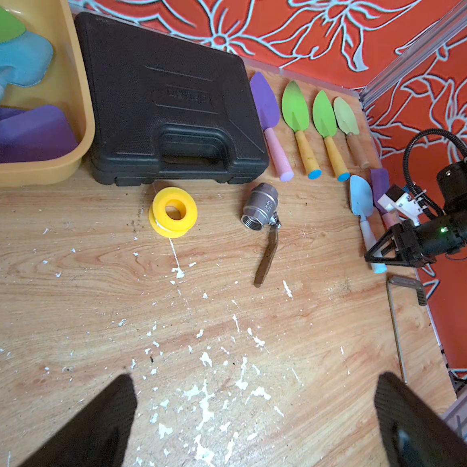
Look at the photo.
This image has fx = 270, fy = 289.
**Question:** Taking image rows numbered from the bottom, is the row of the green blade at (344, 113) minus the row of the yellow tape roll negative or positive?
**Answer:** positive

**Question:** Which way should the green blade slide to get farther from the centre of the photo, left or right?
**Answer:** right

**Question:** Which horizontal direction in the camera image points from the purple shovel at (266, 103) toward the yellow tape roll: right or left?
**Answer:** left

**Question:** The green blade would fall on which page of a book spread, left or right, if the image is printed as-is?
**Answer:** right

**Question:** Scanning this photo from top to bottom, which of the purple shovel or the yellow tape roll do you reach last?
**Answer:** the yellow tape roll

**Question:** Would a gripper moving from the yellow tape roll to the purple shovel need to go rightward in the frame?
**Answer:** yes

